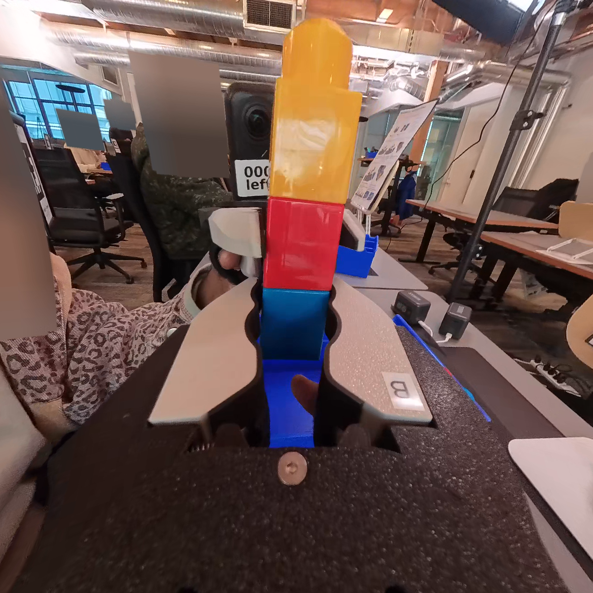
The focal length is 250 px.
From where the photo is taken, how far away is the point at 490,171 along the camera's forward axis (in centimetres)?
489.5

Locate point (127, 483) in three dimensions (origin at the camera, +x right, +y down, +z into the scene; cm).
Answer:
(-3.4, 3.8, 5.1)

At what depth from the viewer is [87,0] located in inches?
122.78

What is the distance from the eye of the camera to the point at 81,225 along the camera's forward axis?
1.883m

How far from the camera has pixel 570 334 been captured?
32.5 cm

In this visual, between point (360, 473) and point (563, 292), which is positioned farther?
point (563, 292)

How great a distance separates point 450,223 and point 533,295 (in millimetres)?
968

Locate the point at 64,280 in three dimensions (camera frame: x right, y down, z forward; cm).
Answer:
(-26.4, -1.8, 28.3)

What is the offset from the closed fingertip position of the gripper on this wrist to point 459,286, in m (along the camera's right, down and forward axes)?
(0.491, -0.021, 0.603)

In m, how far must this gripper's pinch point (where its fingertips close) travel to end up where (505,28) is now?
0.949

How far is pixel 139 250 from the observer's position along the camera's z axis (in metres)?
2.930

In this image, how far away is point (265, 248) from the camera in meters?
0.100

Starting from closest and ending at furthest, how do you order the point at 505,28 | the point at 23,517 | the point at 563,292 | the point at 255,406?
the point at 255,406, the point at 23,517, the point at 505,28, the point at 563,292

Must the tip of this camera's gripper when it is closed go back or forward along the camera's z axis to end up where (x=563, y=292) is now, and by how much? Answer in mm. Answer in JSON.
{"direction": "forward", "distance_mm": 1478}

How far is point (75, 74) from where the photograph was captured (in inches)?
186.99

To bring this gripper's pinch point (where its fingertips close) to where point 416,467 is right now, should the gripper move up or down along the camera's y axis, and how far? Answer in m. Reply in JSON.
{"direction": "down", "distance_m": 0.043}

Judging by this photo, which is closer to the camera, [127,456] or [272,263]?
[127,456]

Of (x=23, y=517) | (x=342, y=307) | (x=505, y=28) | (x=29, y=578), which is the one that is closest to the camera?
(x=29, y=578)

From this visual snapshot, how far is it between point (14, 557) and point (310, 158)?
406 millimetres

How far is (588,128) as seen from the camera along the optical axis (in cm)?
372.9

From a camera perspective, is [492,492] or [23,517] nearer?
[492,492]

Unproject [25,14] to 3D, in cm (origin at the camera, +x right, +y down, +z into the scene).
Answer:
(-411.4, -428.7, 378.1)

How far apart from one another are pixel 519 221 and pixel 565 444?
2311 millimetres

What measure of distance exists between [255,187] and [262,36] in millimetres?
4882

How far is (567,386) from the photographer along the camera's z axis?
4.452 feet

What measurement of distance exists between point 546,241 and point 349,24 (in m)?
3.961

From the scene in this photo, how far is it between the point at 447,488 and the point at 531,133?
6.658 m
